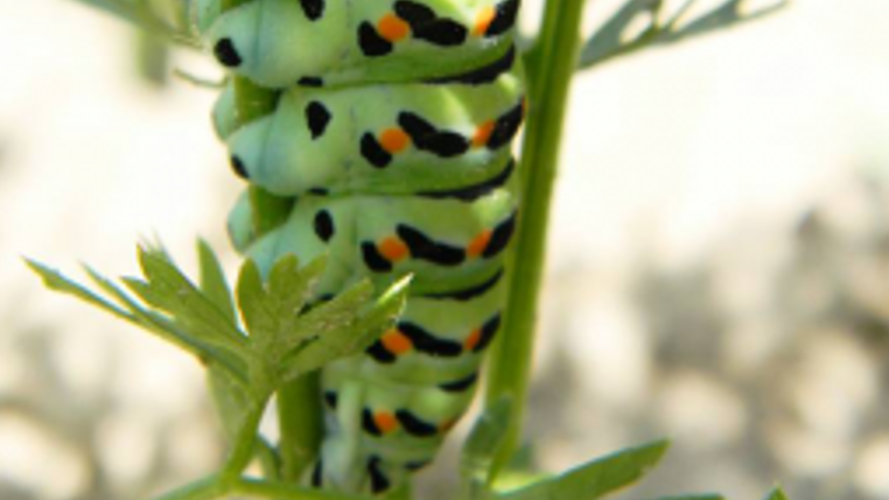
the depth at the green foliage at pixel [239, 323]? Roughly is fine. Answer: 4 inches
